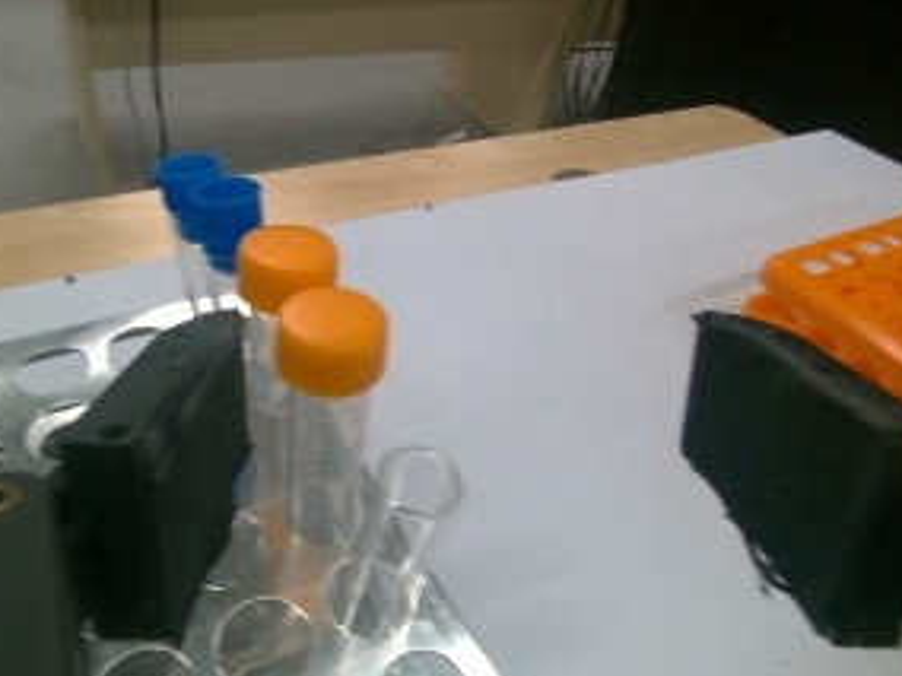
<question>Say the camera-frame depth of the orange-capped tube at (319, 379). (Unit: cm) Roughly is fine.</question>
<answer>12 cm</answer>
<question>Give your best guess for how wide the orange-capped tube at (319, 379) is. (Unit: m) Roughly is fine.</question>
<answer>0.02 m</answer>
